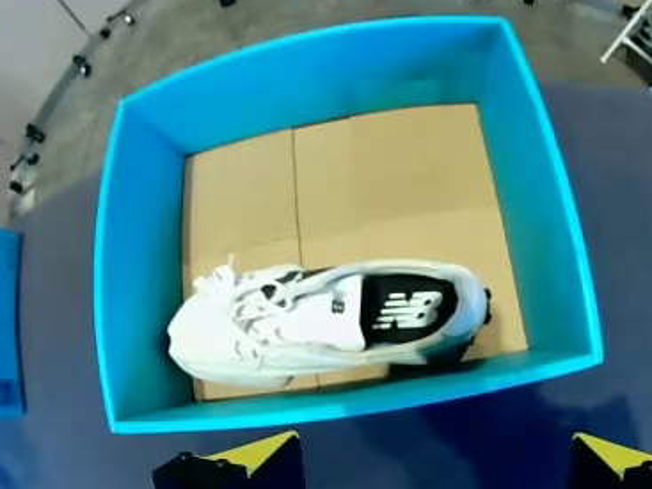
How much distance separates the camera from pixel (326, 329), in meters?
0.255 m
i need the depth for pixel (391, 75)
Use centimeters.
34.8 cm
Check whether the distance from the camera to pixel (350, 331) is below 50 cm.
yes
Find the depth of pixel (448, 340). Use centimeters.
24.0 cm
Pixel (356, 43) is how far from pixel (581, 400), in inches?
16.3 in
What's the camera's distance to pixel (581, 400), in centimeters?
28.9 cm
